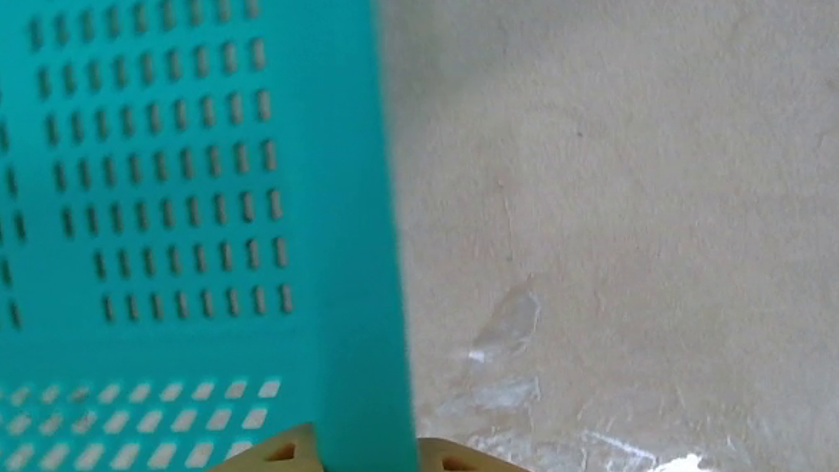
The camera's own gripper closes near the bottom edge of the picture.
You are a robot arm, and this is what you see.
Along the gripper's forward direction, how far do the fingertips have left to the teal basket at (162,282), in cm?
About 7.3 centimetres.

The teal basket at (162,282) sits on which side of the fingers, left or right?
Left.

